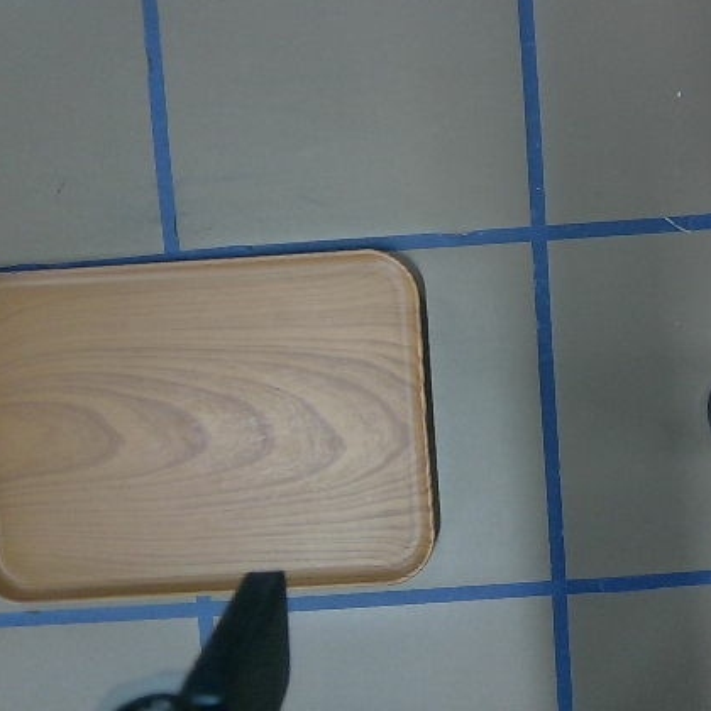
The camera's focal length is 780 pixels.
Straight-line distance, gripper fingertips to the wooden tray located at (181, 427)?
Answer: I estimate 42.0 cm.
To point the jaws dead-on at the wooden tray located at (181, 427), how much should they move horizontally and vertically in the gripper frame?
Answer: The gripper should go 20.2 cm left and 6.5 cm down.
